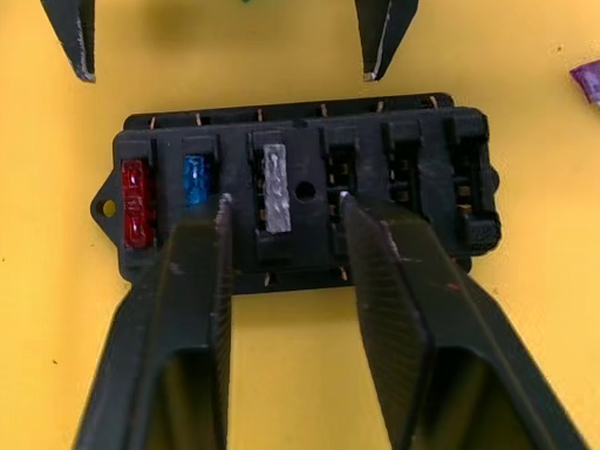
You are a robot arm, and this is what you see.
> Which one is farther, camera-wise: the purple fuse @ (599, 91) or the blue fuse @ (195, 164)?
the purple fuse
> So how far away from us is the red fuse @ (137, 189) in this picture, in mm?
109 mm
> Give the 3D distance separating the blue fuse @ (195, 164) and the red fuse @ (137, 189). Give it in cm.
1.5 cm
